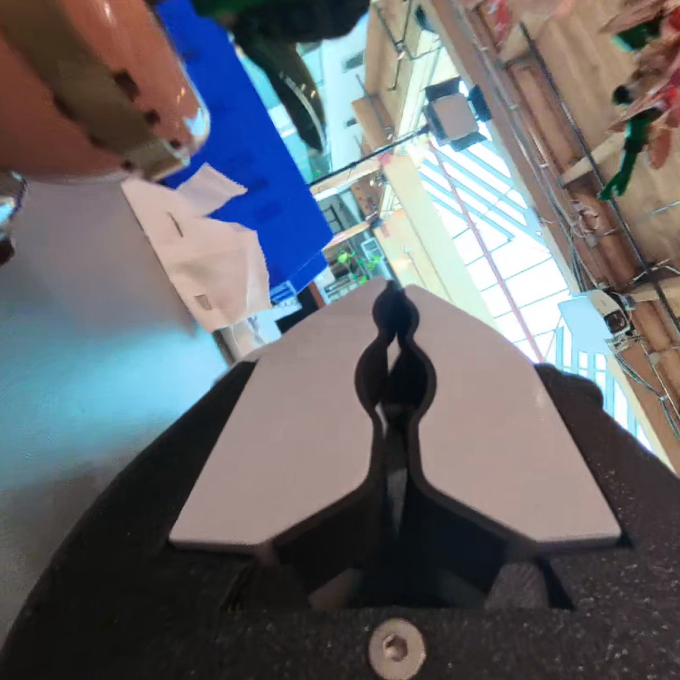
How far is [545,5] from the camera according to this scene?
10.5cm

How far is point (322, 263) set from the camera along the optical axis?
1.953 ft

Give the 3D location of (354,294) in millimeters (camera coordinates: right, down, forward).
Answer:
(5, -12, 118)

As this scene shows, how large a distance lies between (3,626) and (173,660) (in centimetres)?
6.3

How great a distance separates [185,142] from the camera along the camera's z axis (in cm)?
10.2

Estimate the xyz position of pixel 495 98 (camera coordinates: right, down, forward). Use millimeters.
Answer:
(1483, -2267, 4206)

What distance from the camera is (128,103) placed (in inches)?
3.27

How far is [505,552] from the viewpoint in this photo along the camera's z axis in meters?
0.06

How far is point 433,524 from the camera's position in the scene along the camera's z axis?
72mm

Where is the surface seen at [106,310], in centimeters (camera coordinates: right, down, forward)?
(-8.9, -1.3, 20.0)

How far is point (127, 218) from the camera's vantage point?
11.33 inches

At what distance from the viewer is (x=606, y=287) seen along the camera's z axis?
12.962ft

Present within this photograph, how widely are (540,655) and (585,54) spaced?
4.54 meters

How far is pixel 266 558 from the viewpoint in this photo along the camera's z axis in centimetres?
6.6

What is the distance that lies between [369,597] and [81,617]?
4.71 inches
